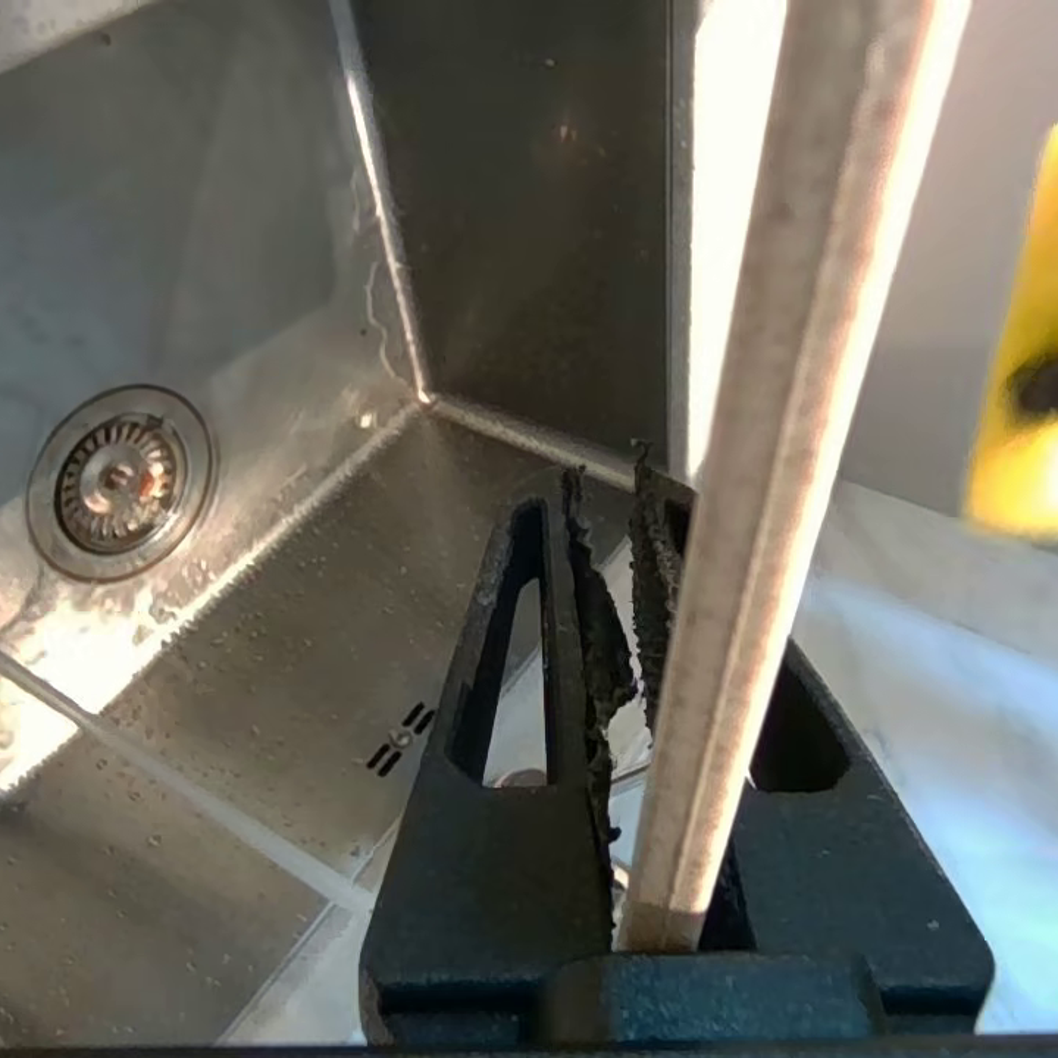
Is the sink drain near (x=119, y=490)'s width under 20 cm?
Yes
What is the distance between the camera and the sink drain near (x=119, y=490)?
52.7 cm
